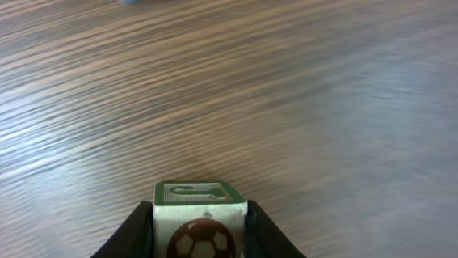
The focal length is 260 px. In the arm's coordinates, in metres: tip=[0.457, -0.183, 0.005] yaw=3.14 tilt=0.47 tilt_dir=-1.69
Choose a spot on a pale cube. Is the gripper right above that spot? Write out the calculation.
Pale cube: at (201, 239)
Where the gripper would land: (197, 215)
Gap right in the image ≈ 0.001 m
Gap up in the image ≈ -0.001 m
Image right, in the arm's axes = (cos(yaw), sin(yaw)) = (cos(3.14), sin(3.14)) = (-1.000, 0.002)
Image up, in the arm's axes = (-sin(yaw), cos(yaw)) = (-0.002, -1.000)
Move = gap right × image right + gap up × image up = 0.001 × (-1.000, 0.002) + (-0.001) × (-0.002, -1.000) = (-0.001, 0.001) m
Target = tip + move = (0.457, -0.183) + (-0.001, 0.001) = (0.456, -0.182) m
Distance to move = √((-0.001)² + 0.001²) = 0.001 m
Lined up (within 0.02 m)? 0.001 < 0.02, so yes
